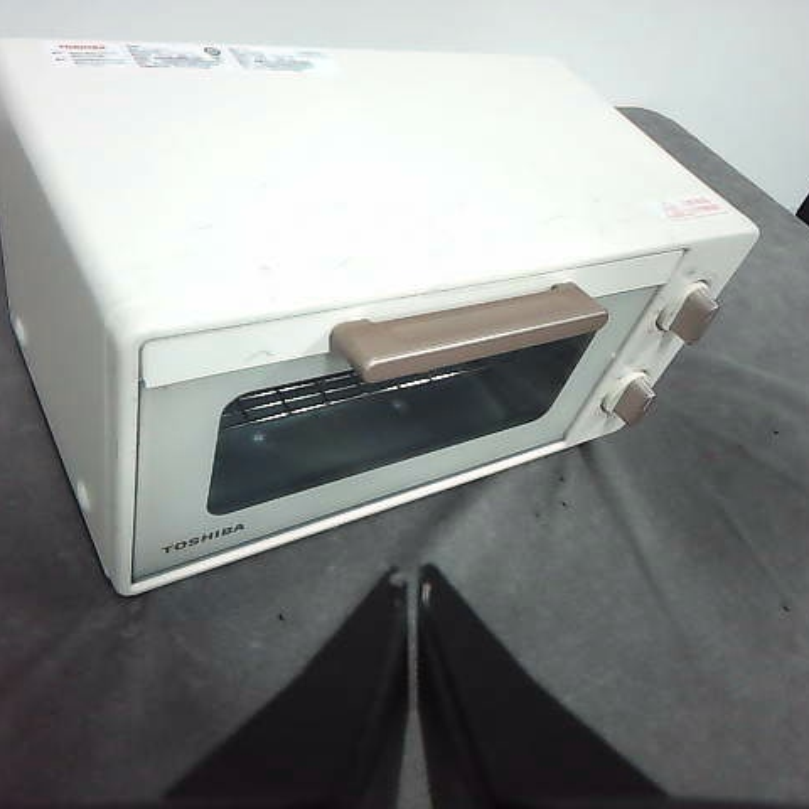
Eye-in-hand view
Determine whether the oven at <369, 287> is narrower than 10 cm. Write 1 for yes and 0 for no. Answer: 0
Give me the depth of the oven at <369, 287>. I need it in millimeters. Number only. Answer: 302
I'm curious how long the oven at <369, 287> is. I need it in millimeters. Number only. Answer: 391
